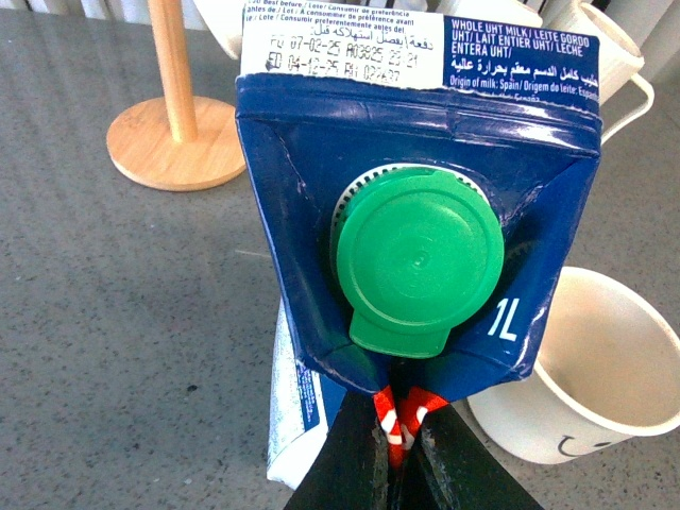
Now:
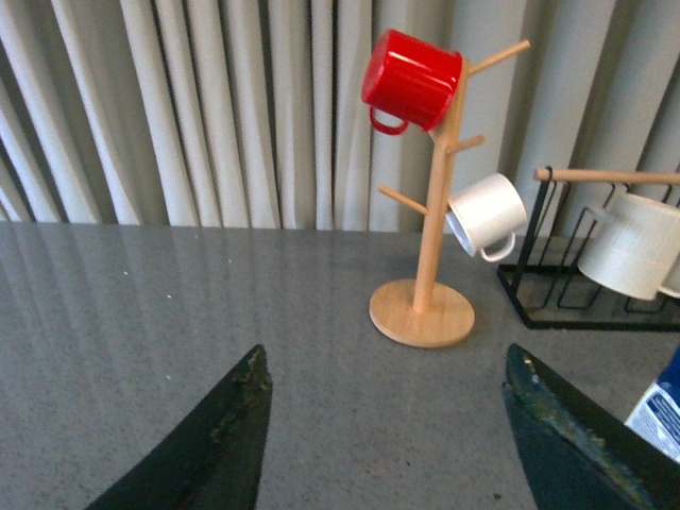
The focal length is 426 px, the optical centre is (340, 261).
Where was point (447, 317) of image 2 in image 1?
[217, 149]
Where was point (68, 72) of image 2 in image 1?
out of view
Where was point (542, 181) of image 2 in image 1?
out of view
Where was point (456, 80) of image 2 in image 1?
out of view
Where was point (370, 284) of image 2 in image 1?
[135, 98]
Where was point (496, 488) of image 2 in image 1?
[195, 378]
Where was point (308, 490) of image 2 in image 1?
out of view
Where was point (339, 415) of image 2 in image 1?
[4, 288]
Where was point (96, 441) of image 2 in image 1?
out of view
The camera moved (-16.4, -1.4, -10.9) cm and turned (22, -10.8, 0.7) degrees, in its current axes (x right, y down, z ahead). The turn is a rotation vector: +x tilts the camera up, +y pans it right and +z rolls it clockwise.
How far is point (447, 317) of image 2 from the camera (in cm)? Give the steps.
In image 1: (217, 149)
Lens distortion: small
Without the rotation = (217, 149) rotated by (-22, 10.8, -0.7) degrees = (303, 318)
Parallax in x = 303 − 447 = -144 px
Pixels from centre = 303 − 340 = -37 px
Depth = (focal length × move right − pixels from centre × move ahead) / parallax = (426 × (-16.4) − (-37) × (-10.9)) / (-144) = (-6986.4 − 403.3) / (-144) = -7389.7 / (-144) = 51.3 cm
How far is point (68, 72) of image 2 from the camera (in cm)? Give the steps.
In image 1: out of view, so can't triangulate
Depth ≈ 60.5 cm
